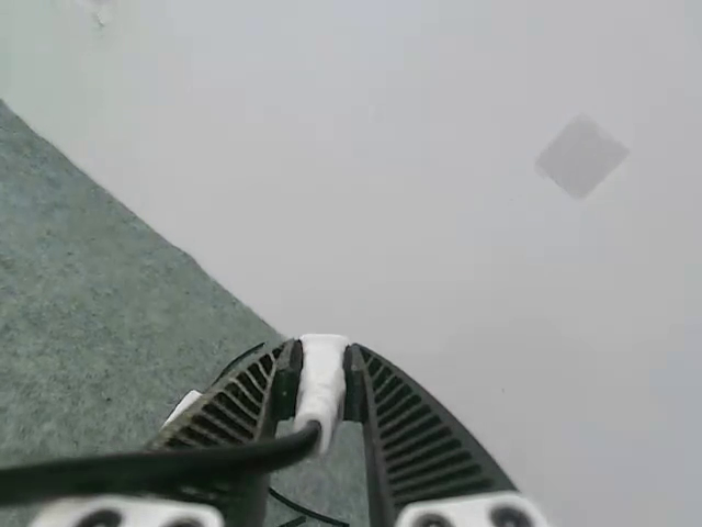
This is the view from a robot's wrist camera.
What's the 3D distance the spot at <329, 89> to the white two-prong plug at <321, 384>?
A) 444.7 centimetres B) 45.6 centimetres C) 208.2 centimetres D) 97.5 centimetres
B) 45.6 centimetres
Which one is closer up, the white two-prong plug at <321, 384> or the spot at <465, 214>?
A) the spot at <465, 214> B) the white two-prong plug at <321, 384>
B) the white two-prong plug at <321, 384>
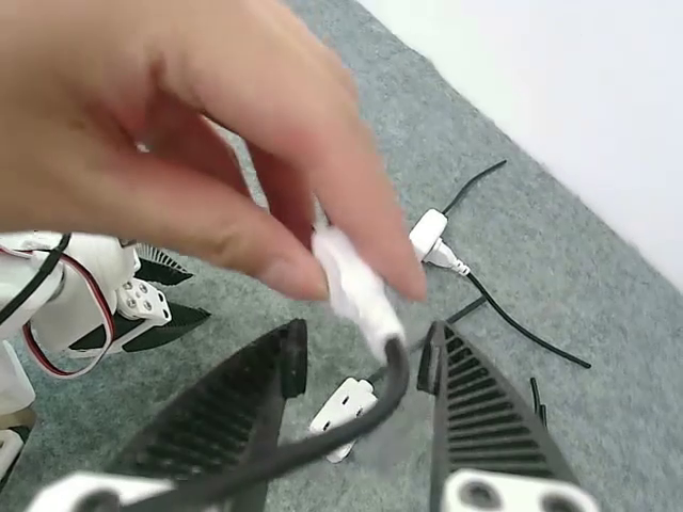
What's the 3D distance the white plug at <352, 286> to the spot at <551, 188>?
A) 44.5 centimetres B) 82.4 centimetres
A) 44.5 centimetres
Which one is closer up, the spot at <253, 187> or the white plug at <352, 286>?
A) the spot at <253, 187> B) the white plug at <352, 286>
B) the white plug at <352, 286>
